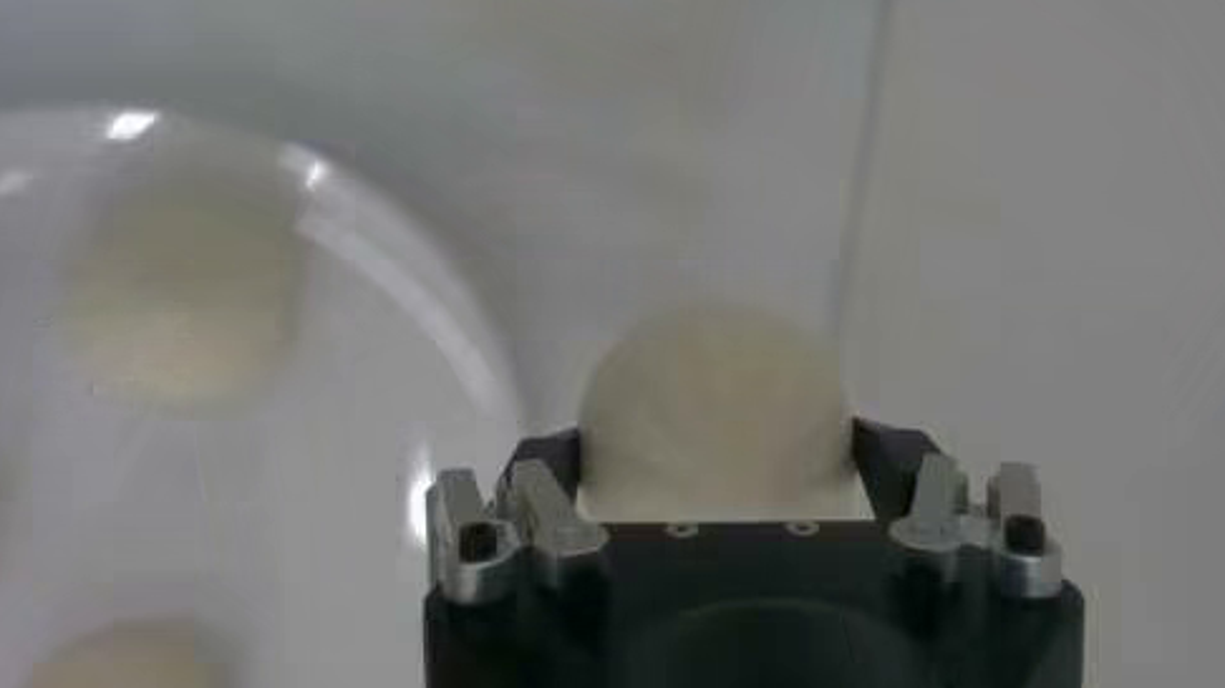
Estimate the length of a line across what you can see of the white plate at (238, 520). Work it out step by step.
Actual size: about 19.8 cm
Edges: (195, 124), (195, 616)
Size in the image = 616 - 124 = 492 px
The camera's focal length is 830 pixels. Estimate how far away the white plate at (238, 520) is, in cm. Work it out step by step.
Distance = focal length * actual size / size in the image = 830 * 19.8 / 492 = 33.4 cm
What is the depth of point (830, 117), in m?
0.486
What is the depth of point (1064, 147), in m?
0.581
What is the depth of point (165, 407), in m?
0.329
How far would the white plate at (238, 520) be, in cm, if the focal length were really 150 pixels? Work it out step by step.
Distance = focal length * actual size / size in the image = 150 * 19.8 / 492 = 6.0 cm
